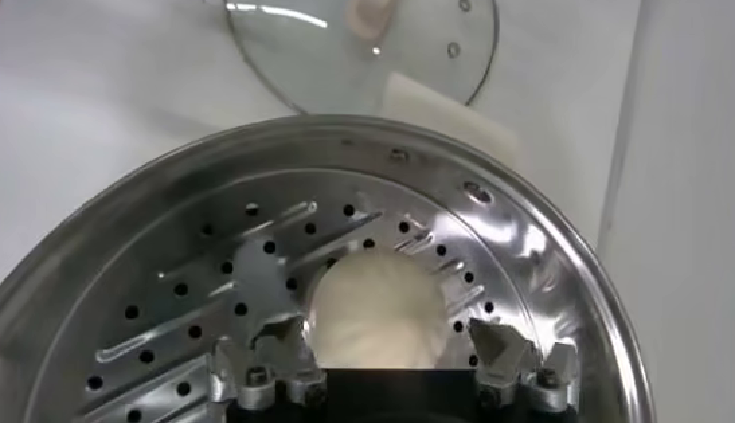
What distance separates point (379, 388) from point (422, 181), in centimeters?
Roughly 12.7 cm in a straight line.

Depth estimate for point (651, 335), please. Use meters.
It's about 0.397 m away.

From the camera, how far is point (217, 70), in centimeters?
I'd say 38.8 cm.

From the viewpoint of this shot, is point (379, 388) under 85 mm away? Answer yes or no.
No

